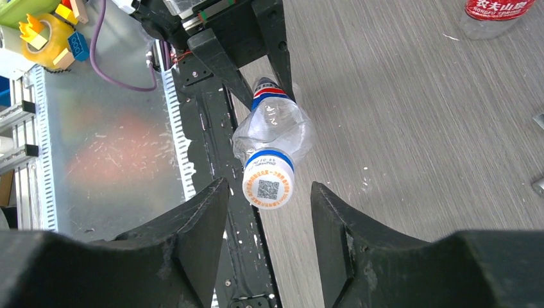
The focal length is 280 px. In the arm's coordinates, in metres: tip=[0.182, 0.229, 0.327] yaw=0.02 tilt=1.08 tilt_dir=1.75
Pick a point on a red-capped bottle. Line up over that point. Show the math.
Red-capped bottle: pixel (490, 16)
Going straight down, the gripper lands at: (270, 186)
Gap right in the picture ~ 0.227 m
Gap up in the picture ~ 0.234 m
Picture right, in the arm's axes = (cos(yaw), sin(yaw)) = (cos(0.02), sin(0.02)) = (1.000, 0.020)
Picture up, in the arm's axes = (-sin(yaw), cos(yaw)) = (-0.020, 1.000)
Move = gap right * picture right + gap up * picture up = 0.227 * (1.000, 0.020) + 0.234 * (-0.020, 1.000) = (0.222, 0.239) m
New position = tip + move = (0.182, 0.229) + (0.222, 0.239) = (0.404, 0.468) m
Distance to move = sqrt(0.222**2 + 0.239**2) = 0.326 m
Lined up before moving (within 0.02 m)? 0.326 >= 0.02, so no
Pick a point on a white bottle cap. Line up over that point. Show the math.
White bottle cap: pixel (269, 173)
Going straight down, the gripper lands at: (270, 186)
Gap right in the picture ~ 0.000 m
Gap up in the picture ~ 0.007 m
Picture right, in the arm's axes = (cos(yaw), sin(yaw)) = (cos(0.02), sin(0.02)) = (1.000, 0.020)
Picture up, in the arm's axes = (-sin(yaw), cos(yaw)) = (-0.020, 1.000)
Move = gap right * picture right + gap up * picture up = 0.000 * (1.000, 0.020) + 0.007 * (-0.020, 1.000) = (0.000, 0.007) m
New position = tip + move = (0.182, 0.229) + (0.000, 0.007) = (0.182, 0.236) m
Distance to move = sqrt(0.000**2 + 0.007**2) = 0.007 m
Lined up before moving (within 0.02 m)? 0.007 < 0.02, so yes
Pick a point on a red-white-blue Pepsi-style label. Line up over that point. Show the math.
Red-white-blue Pepsi-style label: pixel (267, 89)
Going straight down, the gripper lands at: (270, 186)
Gap right in the picture ~ -0.027 m
Gap up in the picture ~ 0.093 m
Picture right, in the arm's axes = (cos(yaw), sin(yaw)) = (cos(0.02), sin(0.02)) = (1.000, 0.020)
Picture up, in the arm's axes = (-sin(yaw), cos(yaw)) = (-0.020, 1.000)
Move = gap right * picture right + gap up * picture up = -0.027 * (1.000, 0.020) + 0.093 * (-0.020, 1.000) = (-0.029, 0.092) m
New position = tip + move = (0.182, 0.229) + (-0.029, 0.092) = (0.153, 0.321) m
Distance to move = sqrt((-0.029)**2 + 0.092**2) = 0.096 m
Lined up before moving (within 0.02 m)? 0.096 >= 0.02, so no
